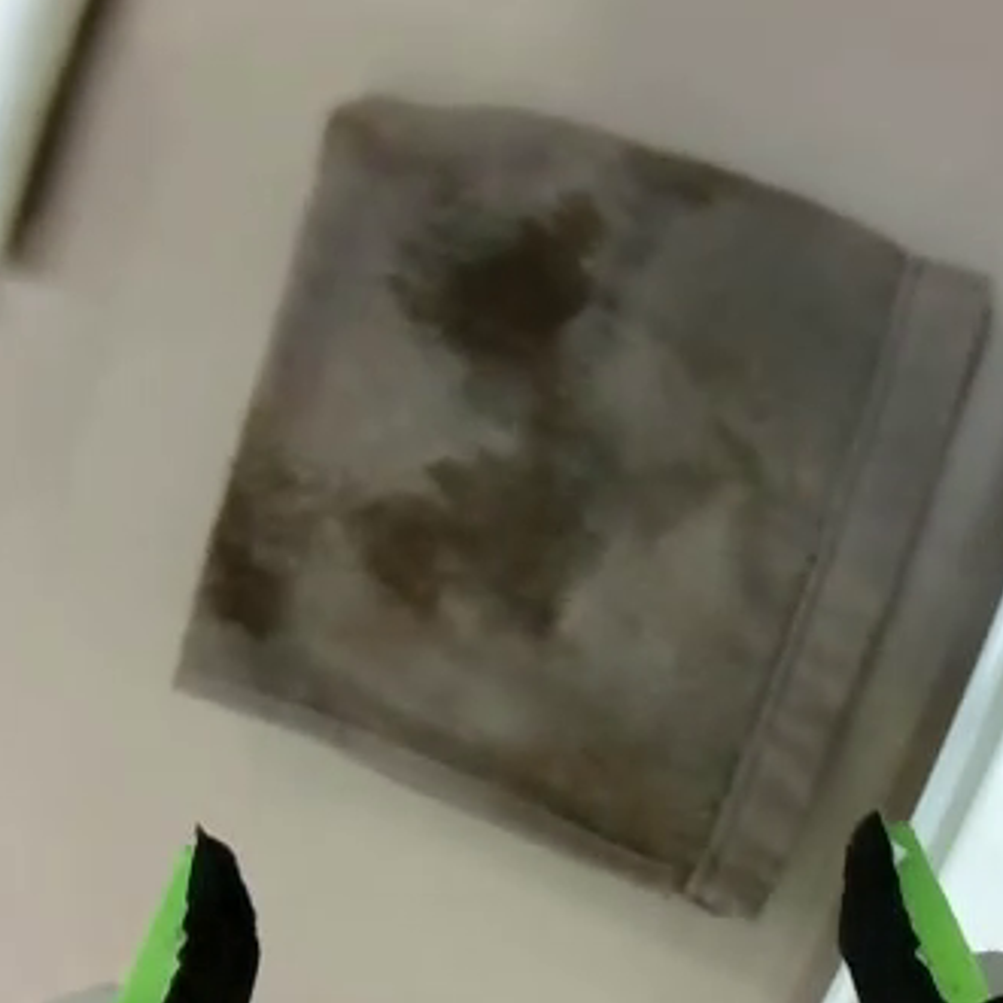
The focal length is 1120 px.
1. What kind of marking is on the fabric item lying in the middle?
dark, irregular blotches
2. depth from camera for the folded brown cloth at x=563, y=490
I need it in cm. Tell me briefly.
I'd estimate 25.6 centimeters.
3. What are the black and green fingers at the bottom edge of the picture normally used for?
gripping and picking up objects
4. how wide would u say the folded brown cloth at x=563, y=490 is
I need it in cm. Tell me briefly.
About 16.3 centimeters.
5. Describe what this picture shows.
A blotchy brownish-grey piece of folded fabric lies on a plain beige surface, with the tips of a black and green gripper at the bottom edge.
